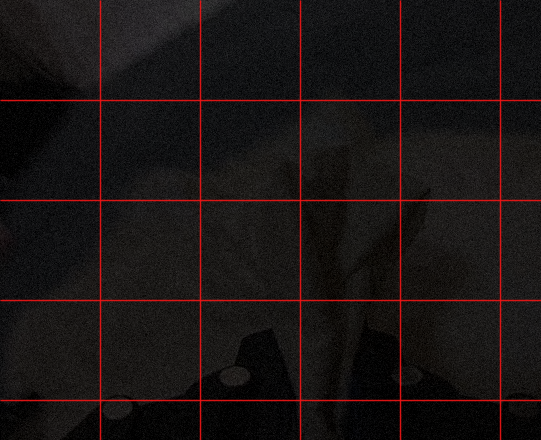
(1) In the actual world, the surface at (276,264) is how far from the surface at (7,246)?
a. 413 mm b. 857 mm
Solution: b. 857 mm
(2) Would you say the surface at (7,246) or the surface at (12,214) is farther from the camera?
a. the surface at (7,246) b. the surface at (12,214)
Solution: b. the surface at (12,214)
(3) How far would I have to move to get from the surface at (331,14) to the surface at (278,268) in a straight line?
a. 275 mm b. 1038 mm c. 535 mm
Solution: c. 535 mm
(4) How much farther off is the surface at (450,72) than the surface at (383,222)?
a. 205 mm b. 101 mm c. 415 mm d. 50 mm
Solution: a. 205 mm
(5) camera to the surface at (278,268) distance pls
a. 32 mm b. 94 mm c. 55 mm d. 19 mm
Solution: b. 94 mm
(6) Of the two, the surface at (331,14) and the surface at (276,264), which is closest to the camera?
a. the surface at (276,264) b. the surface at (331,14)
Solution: a. the surface at (276,264)
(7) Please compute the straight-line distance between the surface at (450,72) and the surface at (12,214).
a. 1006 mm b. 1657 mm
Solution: a. 1006 mm
